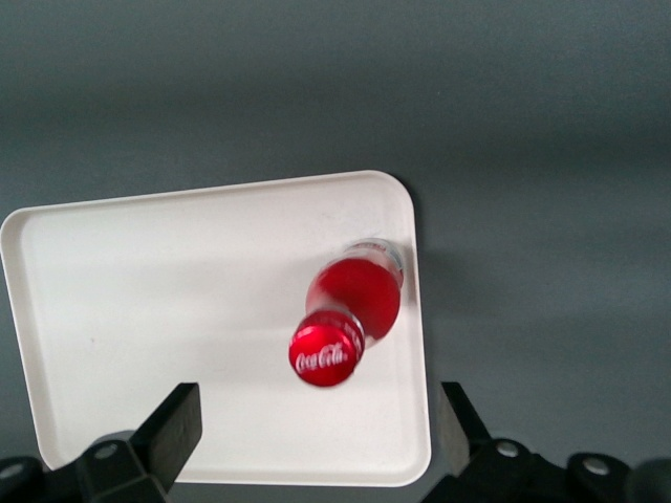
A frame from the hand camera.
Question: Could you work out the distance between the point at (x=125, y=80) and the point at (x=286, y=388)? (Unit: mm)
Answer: 297 mm

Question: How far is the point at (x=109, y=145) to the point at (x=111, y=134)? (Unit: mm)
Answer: 9 mm

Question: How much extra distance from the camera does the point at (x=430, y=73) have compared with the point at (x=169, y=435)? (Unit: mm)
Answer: 187 mm

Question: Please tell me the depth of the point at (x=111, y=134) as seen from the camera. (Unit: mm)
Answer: 345 mm

